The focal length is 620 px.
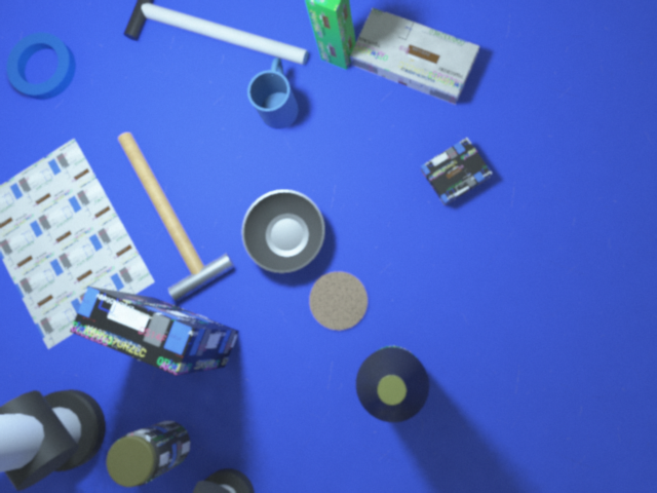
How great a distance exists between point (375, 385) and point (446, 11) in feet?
2.19

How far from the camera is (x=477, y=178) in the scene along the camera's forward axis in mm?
978

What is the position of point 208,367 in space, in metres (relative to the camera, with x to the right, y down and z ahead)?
(-0.175, 0.176, 0.913)

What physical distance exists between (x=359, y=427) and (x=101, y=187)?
0.59 m

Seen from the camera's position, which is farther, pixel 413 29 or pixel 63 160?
pixel 63 160

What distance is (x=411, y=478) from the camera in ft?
3.12

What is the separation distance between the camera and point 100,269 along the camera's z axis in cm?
105.1

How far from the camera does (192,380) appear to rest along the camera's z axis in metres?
1.01

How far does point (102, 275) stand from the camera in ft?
3.44

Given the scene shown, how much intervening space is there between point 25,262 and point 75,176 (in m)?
0.17

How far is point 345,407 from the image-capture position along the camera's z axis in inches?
38.41

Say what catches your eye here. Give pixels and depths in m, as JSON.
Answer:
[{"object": "jar", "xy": [148, 453], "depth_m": 0.844}, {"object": "bottle", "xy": [392, 384], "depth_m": 0.670}, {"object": "hammer", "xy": [174, 227], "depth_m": 1.022}, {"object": "box", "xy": [414, 55], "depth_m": 1.009}]

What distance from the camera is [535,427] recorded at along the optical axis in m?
0.94

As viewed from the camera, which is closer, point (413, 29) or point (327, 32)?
point (327, 32)

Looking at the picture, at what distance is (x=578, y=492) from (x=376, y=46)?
75.3 centimetres

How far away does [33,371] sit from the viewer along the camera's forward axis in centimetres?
103.8

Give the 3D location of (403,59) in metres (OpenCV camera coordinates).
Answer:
(0.122, -0.303, 1.010)

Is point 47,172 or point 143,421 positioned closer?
point 143,421
